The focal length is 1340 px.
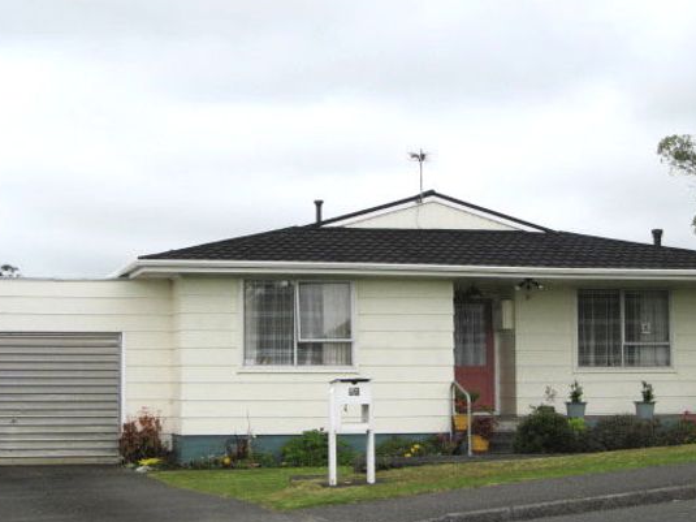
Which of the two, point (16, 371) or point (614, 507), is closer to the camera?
point (614, 507)

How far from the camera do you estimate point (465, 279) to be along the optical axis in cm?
2175

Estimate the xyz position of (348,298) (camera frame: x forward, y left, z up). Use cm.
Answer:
(2107, 0, -59)

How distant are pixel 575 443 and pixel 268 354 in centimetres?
486

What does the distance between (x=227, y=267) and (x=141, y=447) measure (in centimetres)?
312

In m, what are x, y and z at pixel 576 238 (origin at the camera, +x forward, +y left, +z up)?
(24.31, -4.16, 0.40)

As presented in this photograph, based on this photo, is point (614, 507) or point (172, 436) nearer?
point (614, 507)

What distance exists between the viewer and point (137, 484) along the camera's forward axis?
17707mm

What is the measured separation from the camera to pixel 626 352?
74.8ft

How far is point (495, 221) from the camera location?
2557cm

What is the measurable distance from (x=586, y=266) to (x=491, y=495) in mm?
8352

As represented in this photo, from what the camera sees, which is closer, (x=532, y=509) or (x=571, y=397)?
(x=532, y=509)

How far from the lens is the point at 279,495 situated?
603 inches

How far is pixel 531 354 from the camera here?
22.4 m

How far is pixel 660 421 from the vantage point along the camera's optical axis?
70.7 feet

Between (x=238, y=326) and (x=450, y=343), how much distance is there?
11.1 feet

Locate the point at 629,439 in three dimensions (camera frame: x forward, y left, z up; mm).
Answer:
(20232, -4254, -2698)

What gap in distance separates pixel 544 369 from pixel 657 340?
6.83 feet

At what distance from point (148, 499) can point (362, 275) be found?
20.3 ft

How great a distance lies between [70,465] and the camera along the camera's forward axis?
20.8 m

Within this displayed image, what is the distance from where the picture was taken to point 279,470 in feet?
62.9
